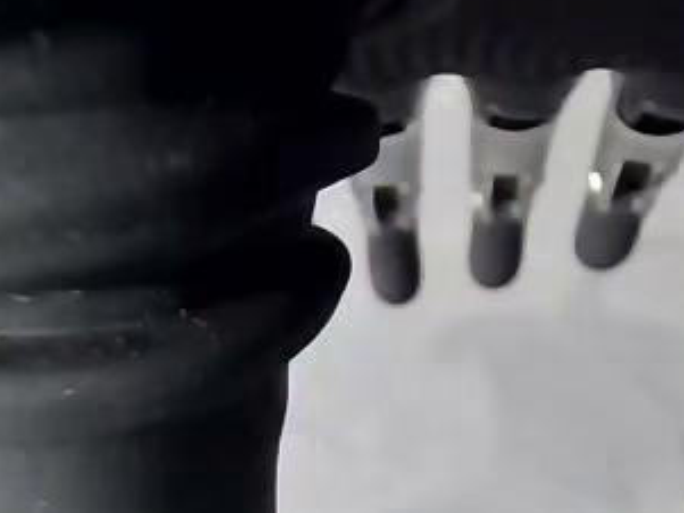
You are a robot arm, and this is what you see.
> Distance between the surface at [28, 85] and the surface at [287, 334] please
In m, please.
About 0.027 m.
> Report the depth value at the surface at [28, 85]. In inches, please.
It's roughly 1.9 in from the lens.
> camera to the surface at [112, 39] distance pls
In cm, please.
4.8 cm from the camera.
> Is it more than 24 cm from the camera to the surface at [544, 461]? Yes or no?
Yes.
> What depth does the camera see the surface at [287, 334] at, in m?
0.062 m, roughly.
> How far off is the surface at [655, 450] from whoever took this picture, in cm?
Maybe 33.6 cm.
